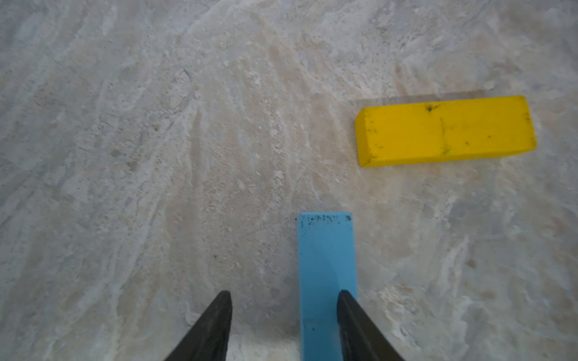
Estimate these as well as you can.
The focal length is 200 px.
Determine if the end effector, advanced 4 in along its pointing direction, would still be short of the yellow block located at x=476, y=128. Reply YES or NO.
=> NO
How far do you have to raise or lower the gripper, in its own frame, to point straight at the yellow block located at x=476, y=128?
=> 2.5 in up
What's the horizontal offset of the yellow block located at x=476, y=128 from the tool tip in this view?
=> 4.1 in right
